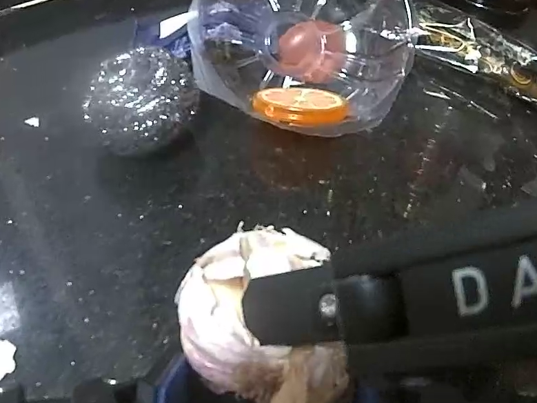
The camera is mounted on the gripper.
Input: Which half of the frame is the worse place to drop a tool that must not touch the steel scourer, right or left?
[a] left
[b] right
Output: a
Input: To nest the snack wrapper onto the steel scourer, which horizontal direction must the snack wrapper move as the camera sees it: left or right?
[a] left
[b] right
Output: a
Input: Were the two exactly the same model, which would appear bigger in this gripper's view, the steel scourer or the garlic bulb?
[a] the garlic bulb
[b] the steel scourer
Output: a
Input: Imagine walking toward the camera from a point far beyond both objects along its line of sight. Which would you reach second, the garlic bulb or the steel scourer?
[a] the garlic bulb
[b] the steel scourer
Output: a
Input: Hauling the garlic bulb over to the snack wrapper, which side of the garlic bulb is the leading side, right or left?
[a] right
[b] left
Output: a
